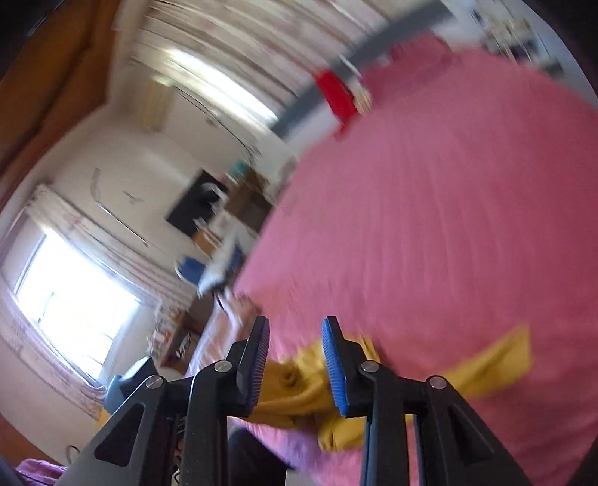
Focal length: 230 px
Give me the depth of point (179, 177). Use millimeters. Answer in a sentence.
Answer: From the viewpoint of this photo, point (179, 177) is 2408 mm away.
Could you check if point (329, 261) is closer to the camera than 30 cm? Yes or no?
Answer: No
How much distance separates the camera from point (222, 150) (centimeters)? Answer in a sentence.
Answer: Relative to the camera, point (222, 150) sits at a depth of 228 cm.
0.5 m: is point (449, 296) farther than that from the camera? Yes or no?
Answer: No
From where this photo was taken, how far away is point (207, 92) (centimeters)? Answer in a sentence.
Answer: Point (207, 92) is at a depth of 179 cm.
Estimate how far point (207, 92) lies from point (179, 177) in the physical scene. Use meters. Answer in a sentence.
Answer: From point (179, 177) to point (207, 92) it is 1.07 m.
